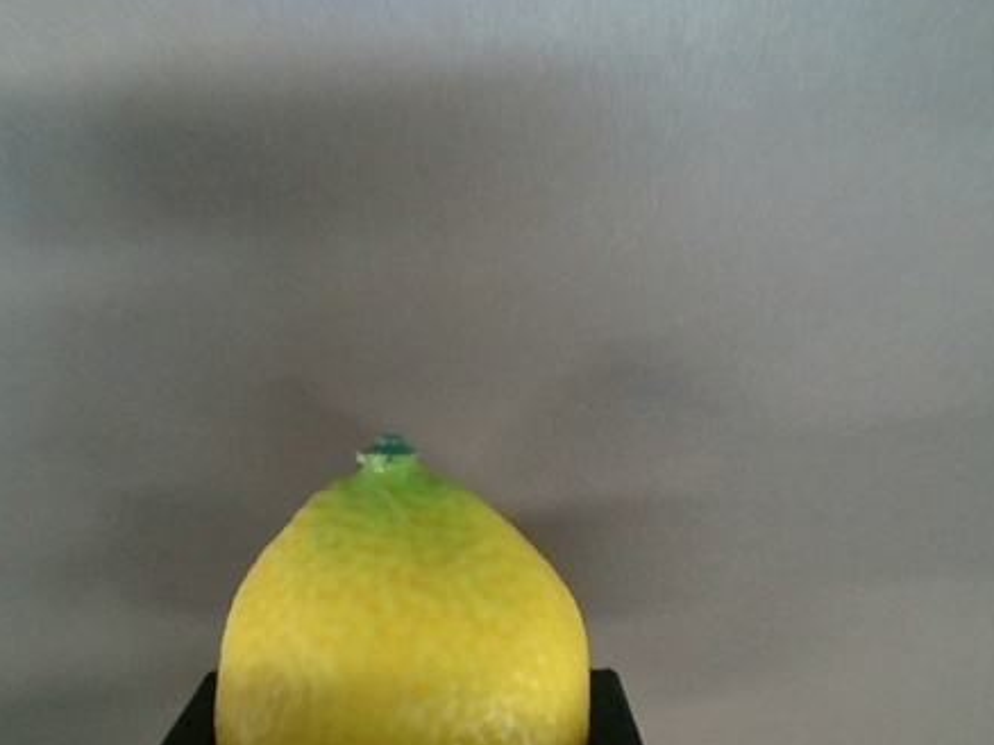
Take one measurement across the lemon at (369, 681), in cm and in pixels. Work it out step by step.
Physical size ≈ 5.5 cm
Endpoints: (218, 681), (586, 681)
Apparent size = 586 - 218 = 368 px
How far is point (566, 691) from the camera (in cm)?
12.9
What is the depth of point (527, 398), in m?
0.19
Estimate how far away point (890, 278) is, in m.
0.17
